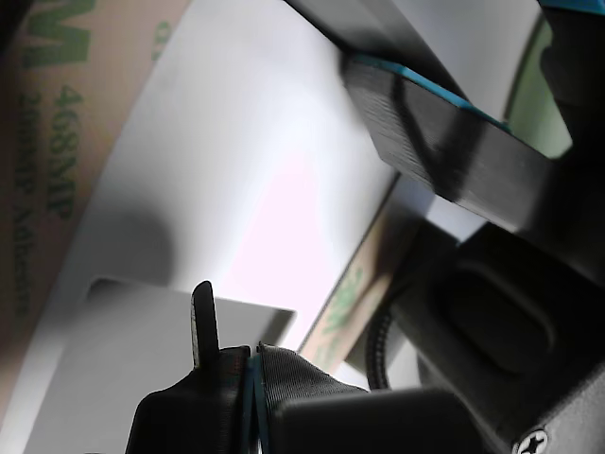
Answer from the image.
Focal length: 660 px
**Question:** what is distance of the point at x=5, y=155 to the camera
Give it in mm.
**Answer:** Around 90 mm

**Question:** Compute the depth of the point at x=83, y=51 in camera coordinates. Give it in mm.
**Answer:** Around 92 mm

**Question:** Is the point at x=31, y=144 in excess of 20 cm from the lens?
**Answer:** No

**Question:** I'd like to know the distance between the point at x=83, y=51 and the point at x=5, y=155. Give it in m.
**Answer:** Around 0.020 m

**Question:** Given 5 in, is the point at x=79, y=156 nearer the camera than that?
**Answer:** Yes

